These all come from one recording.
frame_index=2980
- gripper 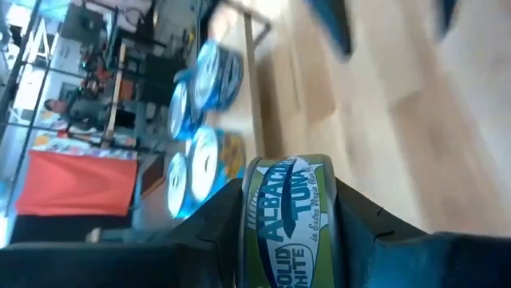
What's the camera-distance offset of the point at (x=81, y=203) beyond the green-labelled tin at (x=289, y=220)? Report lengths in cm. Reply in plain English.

It's 379.7 centimeters deeper.

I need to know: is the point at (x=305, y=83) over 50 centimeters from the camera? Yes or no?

No.

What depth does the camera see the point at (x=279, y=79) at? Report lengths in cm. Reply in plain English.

Roughly 32.5 centimeters from the viewpoint.

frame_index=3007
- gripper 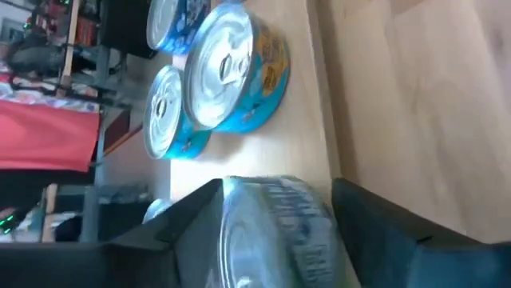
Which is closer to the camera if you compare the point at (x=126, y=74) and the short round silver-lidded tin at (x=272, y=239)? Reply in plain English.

Looks like the short round silver-lidded tin at (x=272, y=239).

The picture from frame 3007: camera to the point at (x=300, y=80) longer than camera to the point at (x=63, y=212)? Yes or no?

No.

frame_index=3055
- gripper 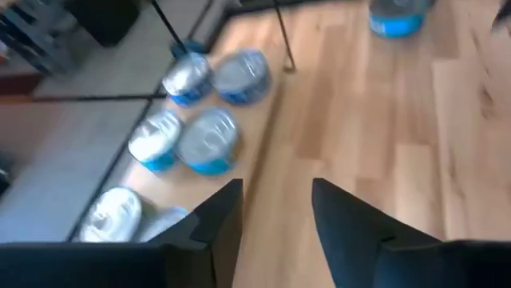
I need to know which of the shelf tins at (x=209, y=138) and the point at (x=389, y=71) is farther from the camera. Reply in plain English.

The point at (x=389, y=71), I'd say.

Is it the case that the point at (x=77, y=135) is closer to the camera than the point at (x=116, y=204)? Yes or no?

No.

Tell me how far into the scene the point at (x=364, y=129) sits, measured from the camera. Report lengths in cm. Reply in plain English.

Depth: 34.2 centimeters.

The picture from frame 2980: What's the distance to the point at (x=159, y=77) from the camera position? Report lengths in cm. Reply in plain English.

It's about 317.9 centimeters away.

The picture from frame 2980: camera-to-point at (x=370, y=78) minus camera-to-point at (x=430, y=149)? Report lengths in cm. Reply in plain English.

Close to 4.7 centimeters.

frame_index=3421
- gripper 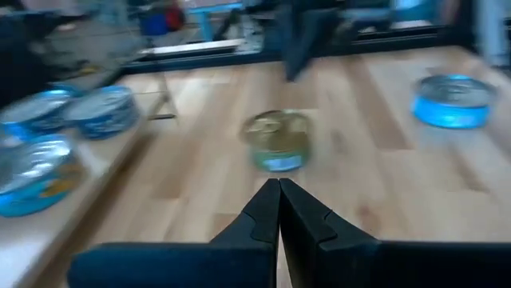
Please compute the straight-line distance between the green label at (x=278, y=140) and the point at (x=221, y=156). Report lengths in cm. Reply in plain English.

Best guess: 8.8 centimeters.

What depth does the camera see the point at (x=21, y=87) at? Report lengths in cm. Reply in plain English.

Looks like 257.7 centimeters.

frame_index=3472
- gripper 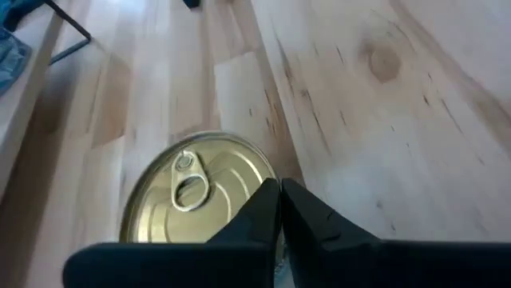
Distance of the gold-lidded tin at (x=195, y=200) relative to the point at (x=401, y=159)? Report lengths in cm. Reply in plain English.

Best guess: 10.3 centimeters.

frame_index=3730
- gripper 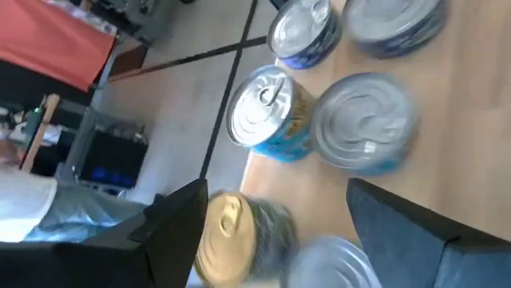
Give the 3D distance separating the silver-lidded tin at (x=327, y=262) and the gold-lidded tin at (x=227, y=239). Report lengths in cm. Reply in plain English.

roughly 8.3 centimeters

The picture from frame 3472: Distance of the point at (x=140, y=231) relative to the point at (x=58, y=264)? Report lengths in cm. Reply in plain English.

Roughly 10.5 centimeters.

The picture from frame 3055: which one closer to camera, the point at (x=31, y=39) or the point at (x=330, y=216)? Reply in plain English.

The point at (x=330, y=216).

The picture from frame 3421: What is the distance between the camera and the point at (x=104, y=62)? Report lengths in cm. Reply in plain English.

The point at (x=104, y=62) sits about 335.3 centimeters away.

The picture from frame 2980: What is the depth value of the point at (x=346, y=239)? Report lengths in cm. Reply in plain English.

Roughly 7.4 centimeters.

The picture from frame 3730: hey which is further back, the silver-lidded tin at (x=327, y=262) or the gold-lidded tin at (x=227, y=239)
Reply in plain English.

The gold-lidded tin is deeper.

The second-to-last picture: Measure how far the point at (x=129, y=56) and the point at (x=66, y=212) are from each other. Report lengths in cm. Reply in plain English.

The distance is about 16.0 centimeters.

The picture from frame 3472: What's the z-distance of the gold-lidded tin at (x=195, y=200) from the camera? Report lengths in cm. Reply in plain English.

12.5 centimeters from the camera.

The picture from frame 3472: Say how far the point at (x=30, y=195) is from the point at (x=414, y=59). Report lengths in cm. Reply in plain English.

~31.4 centimeters

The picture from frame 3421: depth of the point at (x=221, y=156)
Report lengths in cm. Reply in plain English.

The depth is 34.1 centimeters.

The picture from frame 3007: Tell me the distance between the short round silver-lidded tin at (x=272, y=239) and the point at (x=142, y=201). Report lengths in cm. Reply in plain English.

Best guess: 269.7 centimeters.

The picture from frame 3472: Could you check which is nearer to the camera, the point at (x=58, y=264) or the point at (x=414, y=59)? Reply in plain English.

Looks like the point at (x=414, y=59).

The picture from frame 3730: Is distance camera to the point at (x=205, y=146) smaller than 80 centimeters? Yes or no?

No.

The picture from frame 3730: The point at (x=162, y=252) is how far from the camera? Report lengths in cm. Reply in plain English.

I'd estimate 6.6 centimeters.

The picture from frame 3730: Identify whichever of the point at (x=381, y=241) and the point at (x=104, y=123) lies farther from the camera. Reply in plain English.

The point at (x=104, y=123) sits farther back.

